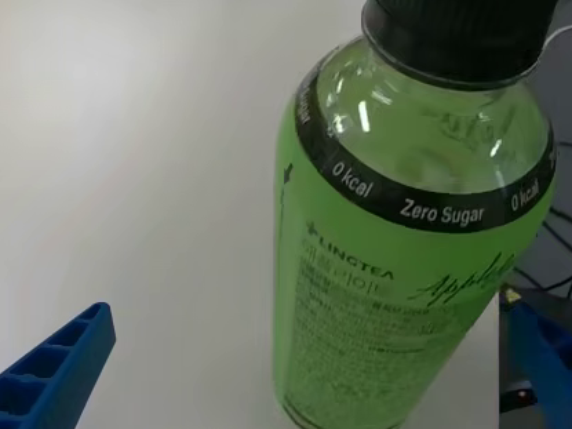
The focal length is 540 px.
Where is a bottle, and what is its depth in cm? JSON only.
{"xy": [403, 182], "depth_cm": 9.8}
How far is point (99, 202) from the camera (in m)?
0.294
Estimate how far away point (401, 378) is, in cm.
15.2
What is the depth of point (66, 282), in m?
0.263
